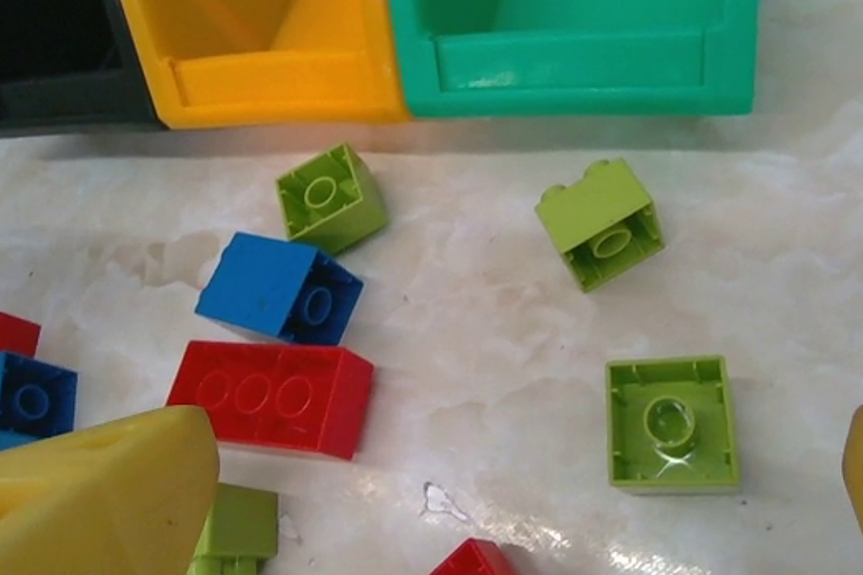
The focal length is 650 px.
> If columns are counted from the image's left edge, is the blue brick located at (280,289)'s column number minus the lime green brick located at (602,227)'s negative or positive?
negative
> If a line-scan sensor read this frame column by column starting from the right edge, which would it capture first, the lime green brick located at (602,227) or the blue brick located at (280,289)?
the lime green brick
